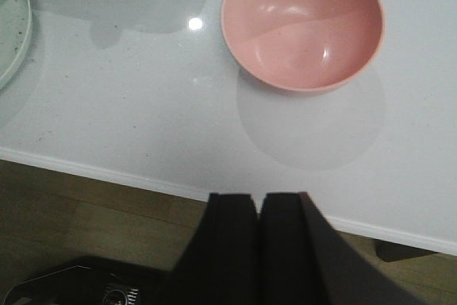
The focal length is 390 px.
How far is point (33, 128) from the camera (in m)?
0.35
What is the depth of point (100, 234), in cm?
108.1
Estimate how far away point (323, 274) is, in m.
0.07
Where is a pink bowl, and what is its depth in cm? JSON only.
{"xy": [302, 15], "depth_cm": 38.1}
